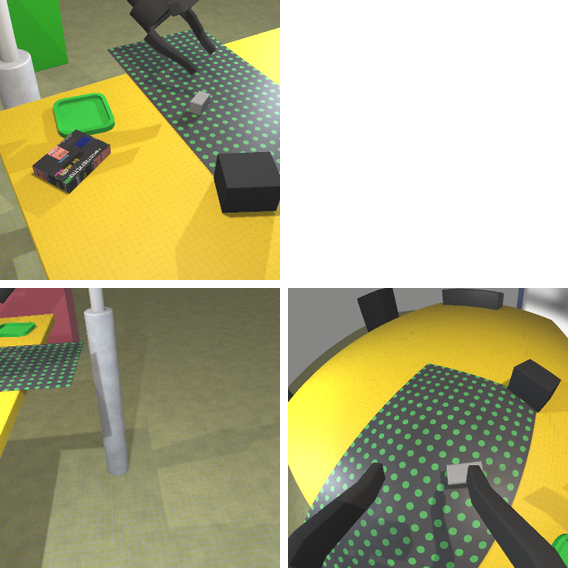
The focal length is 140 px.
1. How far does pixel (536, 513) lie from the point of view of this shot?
Approximately 124 millimeters.
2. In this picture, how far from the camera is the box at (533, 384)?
Approximately 186 millimeters.
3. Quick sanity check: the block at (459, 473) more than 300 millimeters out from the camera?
Nope.
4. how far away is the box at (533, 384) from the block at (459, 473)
Approximately 189 millimeters.
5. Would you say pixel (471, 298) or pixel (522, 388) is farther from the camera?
Pixel (471, 298).
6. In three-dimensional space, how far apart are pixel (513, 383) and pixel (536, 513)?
Approximately 220 millimeters.
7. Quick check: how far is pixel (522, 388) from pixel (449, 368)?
Approximately 162 millimeters.
